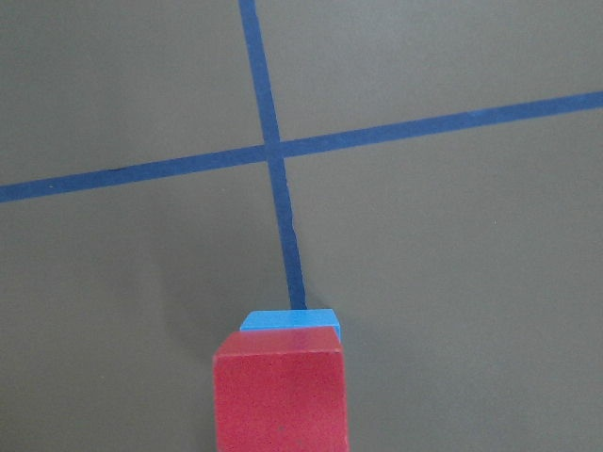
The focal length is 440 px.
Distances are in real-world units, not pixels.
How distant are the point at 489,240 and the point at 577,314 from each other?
0.233ft

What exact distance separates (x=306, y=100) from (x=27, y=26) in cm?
17.7

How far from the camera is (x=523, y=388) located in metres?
0.266

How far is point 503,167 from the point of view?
0.269m

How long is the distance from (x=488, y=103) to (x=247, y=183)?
15.7 centimetres

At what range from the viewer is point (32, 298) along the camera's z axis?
0.264m

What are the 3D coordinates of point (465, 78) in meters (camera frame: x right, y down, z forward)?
(0.101, -0.092, 0.270)

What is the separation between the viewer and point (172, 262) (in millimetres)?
265

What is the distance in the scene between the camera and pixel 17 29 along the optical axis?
0.267 m

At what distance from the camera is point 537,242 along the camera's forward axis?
26.8cm

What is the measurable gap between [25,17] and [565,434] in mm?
419

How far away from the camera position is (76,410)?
26.3cm

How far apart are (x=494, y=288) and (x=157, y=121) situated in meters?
0.229

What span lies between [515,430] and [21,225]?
32.6 cm

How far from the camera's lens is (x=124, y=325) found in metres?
0.264

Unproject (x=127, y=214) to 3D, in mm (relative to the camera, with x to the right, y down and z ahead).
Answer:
(-106, -8, 266)

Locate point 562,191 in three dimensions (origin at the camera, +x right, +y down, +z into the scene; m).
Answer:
(0.161, -0.022, 0.269)

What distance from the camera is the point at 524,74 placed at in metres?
0.270
